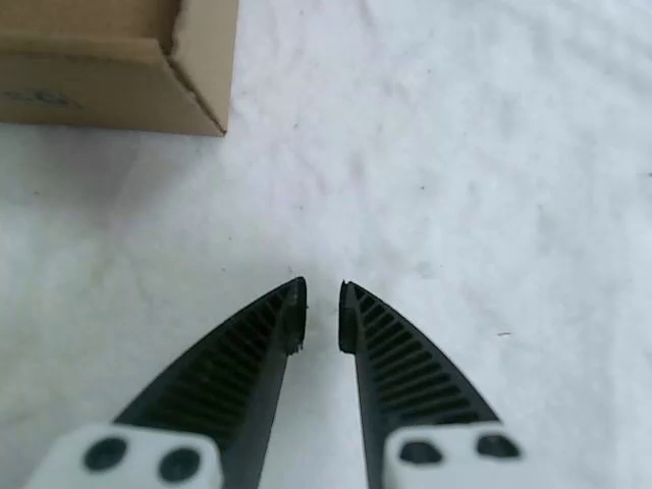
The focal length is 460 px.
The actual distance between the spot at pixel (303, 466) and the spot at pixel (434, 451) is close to 0.107 meters.
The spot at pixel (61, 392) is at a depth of 0.168 meters.
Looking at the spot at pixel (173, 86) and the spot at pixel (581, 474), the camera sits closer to the spot at pixel (173, 86).
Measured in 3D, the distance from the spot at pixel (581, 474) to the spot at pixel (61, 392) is 0.195 meters.
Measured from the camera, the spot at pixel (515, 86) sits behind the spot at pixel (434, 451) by 0.110 meters.
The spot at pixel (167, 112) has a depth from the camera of 0.145 meters.
